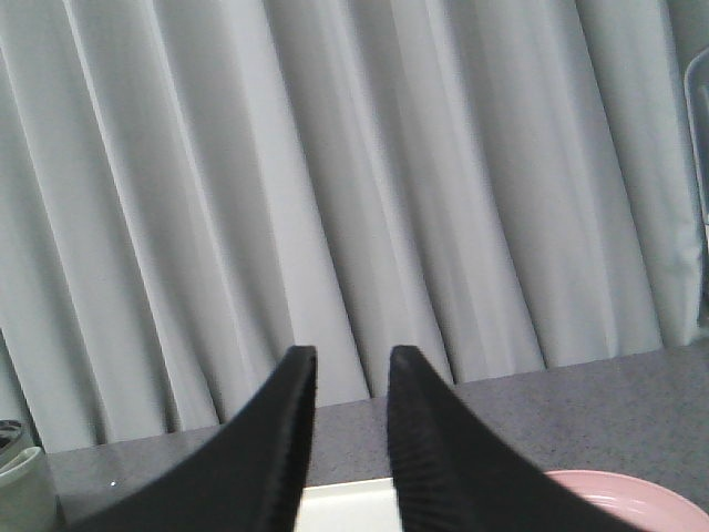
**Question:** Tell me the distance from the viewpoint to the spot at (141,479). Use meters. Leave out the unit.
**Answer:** 0.739

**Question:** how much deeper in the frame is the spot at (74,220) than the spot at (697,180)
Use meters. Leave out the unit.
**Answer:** 0.168

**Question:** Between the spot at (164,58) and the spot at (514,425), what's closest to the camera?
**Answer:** spot at (514,425)

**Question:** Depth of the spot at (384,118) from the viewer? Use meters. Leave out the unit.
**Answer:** 0.753

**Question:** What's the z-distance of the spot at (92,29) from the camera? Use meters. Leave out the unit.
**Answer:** 0.800

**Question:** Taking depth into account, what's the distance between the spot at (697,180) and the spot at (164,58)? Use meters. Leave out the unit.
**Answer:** 0.717

